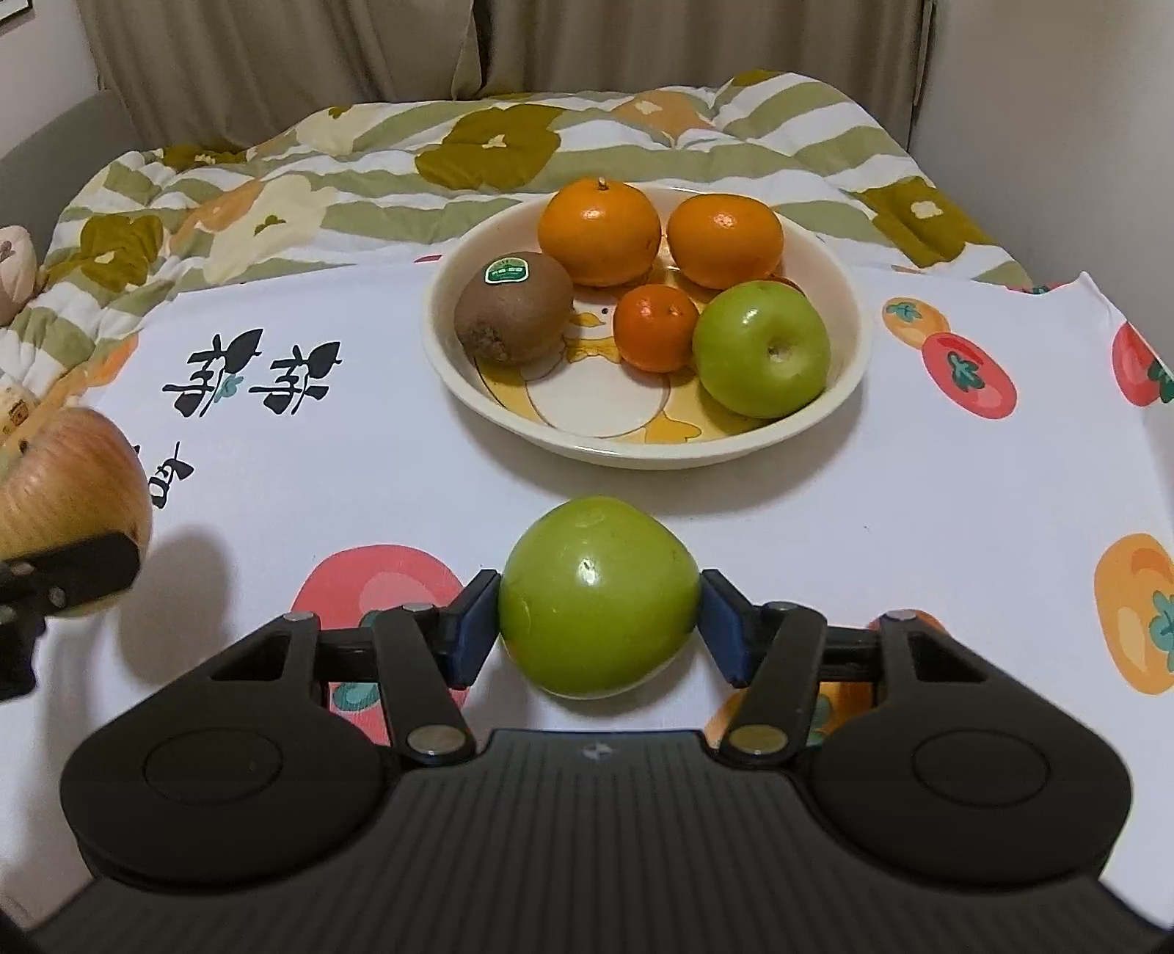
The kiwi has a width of 46 mm.
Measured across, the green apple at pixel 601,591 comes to 48 mm.
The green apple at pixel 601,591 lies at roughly 116 mm from the camera.
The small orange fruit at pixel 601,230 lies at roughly 239 mm from the camera.
